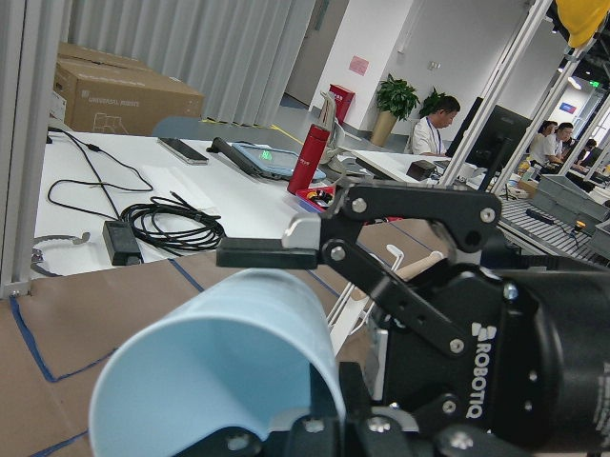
Find how much deeper the surface at [104, 191] is than the surface at [50, 434] in this image.
Answer:
577 mm
Find how much deeper the surface at [227, 151] is than the surface at [65, 351] in this image.
Answer:
952 mm
Find how much deeper the surface at [201, 210] is than the surface at [378, 375] in this image.
Answer:
888 mm
Give me the depth of the surface at [234, 234].
Answer:
1027 mm
